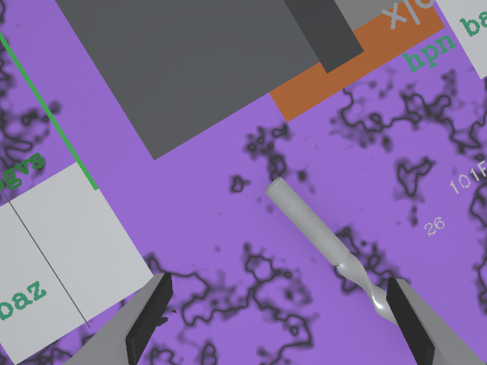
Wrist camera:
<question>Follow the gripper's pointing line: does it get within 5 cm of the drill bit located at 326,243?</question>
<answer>Yes.</answer>
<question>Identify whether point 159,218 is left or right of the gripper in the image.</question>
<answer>left</answer>
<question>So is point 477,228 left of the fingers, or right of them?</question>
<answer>right</answer>
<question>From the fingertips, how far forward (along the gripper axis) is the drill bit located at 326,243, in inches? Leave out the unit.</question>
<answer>1.2</answer>
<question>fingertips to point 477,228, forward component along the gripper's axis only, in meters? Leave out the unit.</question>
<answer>0.049</answer>
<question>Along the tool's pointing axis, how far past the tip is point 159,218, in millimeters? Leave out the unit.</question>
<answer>36</answer>
